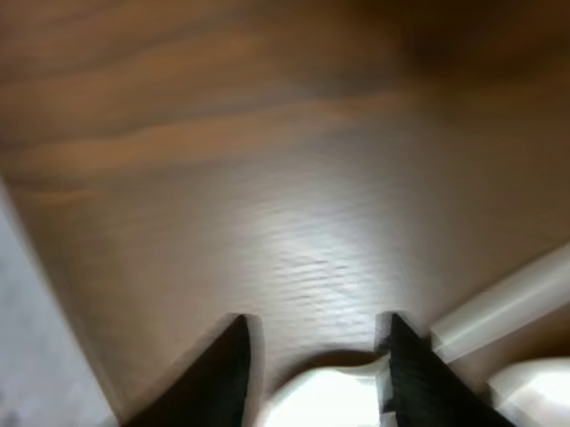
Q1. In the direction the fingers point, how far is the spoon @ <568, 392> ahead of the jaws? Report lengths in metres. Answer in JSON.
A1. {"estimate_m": 0.053}

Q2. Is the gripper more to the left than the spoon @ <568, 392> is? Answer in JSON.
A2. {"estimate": true}

